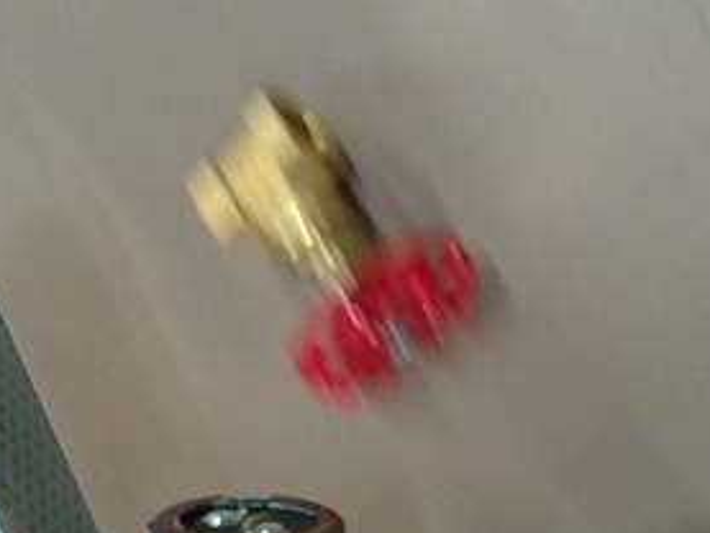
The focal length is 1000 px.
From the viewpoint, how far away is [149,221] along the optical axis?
0.29 meters

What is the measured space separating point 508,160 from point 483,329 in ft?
0.15

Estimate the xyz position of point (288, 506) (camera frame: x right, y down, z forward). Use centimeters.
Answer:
(-1.0, 3.7, 15.3)

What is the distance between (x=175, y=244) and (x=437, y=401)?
0.290 feet

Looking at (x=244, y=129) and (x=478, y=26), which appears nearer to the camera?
(x=478, y=26)

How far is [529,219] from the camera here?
256 mm

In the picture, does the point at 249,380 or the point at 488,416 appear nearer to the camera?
the point at 488,416

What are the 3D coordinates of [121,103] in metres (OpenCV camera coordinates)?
(-0.068, -0.047, 0.287)

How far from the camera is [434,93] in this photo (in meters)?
0.26

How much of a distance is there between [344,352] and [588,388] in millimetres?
69

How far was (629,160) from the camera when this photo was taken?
0.808 feet

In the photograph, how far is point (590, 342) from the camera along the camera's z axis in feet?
0.84

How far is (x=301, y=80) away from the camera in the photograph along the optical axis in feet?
0.88

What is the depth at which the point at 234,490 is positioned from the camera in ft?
0.98

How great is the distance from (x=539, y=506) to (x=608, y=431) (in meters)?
0.03

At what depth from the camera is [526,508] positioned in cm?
26.9

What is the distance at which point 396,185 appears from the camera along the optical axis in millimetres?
265

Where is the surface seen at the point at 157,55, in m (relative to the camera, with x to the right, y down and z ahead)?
(-0.056, -0.059, 0.281)

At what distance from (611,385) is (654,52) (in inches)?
3.25

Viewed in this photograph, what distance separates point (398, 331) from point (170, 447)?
105mm

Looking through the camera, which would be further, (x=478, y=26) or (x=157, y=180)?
(x=157, y=180)
